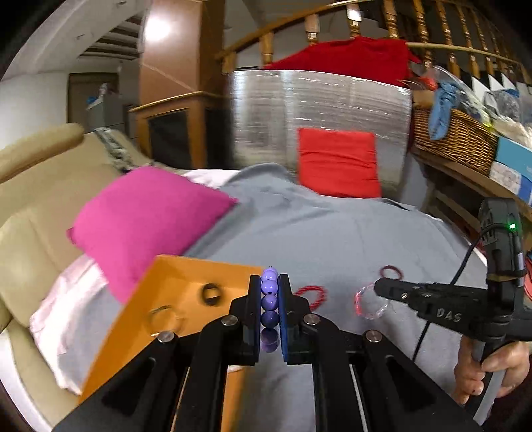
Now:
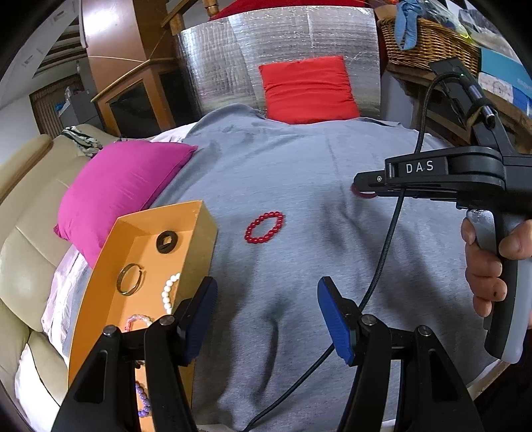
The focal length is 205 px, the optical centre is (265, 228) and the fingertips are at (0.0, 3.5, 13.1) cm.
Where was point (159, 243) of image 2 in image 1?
[202, 293]
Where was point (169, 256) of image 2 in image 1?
[213, 309]
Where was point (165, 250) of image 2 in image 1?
[210, 303]
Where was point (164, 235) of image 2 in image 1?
[207, 286]
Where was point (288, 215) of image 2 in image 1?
[328, 292]
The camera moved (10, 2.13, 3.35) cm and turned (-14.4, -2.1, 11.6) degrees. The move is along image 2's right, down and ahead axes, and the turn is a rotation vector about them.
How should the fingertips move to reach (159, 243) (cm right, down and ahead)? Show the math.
Same point in image 1: (202, 293)
Lens distortion: too large to triangulate
Depth by eye ≈ 31.4 cm
Right of the camera ≈ -18.0 cm
Down from the camera ≈ 2.4 cm
Offset = (right, down, depth) - fingertips = (-18.0, 2.4, 31.4) - (0.0, 3.5, 13.1) = (-18.0, -1.1, 18.3) cm
Between the fingers? no
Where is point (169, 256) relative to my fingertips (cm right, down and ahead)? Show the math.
Same point in image 1: (213, 309)
Lens distortion: too large to triangulate
Depth by eye ≈ 30.1 cm
Right of the camera ≈ -15.5 cm
Down from the camera ≈ 4.4 cm
Offset = (right, down, depth) - fingertips = (-15.5, 4.4, 30.1) - (0.0, 3.5, 13.1) = (-15.5, 0.9, 17.0) cm
Between the fingers? no
